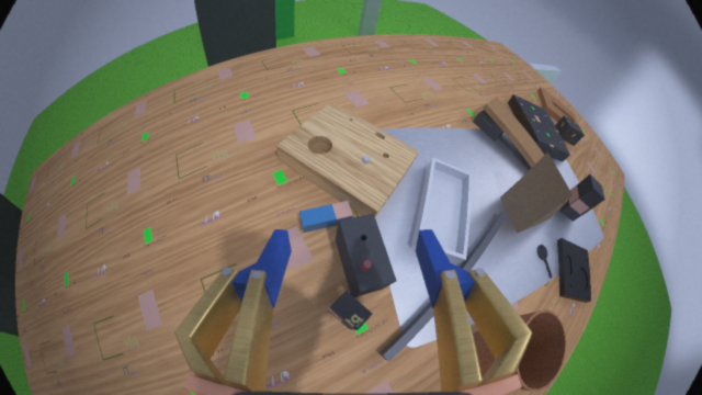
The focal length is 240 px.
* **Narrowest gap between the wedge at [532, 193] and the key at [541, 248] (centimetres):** 3.3
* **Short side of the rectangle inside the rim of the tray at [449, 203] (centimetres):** 5.8
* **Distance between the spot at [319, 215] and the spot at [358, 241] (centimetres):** 6.6
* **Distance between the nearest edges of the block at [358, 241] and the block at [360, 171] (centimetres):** 1.7
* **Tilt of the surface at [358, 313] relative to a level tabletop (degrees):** 0
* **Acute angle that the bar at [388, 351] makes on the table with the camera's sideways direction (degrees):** 41
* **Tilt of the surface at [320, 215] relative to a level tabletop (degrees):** 1
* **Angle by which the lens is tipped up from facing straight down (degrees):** 31
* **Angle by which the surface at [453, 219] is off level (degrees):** 0
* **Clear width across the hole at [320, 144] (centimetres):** 3.2
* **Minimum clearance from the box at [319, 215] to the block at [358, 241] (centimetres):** 1.6
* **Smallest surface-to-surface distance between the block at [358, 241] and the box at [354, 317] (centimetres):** 0.8
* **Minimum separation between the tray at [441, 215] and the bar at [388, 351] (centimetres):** 0.4
